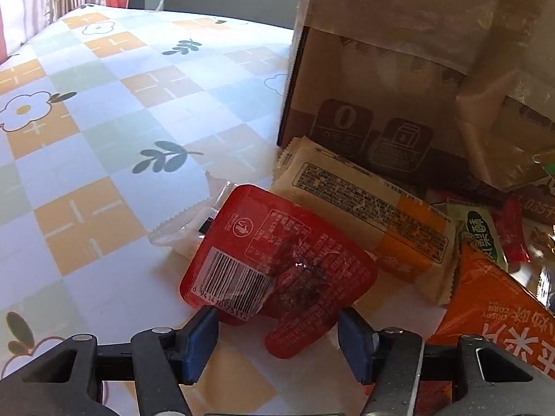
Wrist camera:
(1) Looking at the red snack packet at (271, 258), how wide is it?
Solution: 2.6 inches.
(2) Looking at this photo, what's the depth of the red snack packet at (271, 258)?
Solution: 6.0 inches.
(3) Give an estimate of the distance between the red snack packet at (271, 258) and the cardboard box at (483, 39).
Solution: 6.6 inches.
(4) If I'm looking through this camera, how far away is the cardboard box at (483, 39)?
Solution: 6.3 inches.
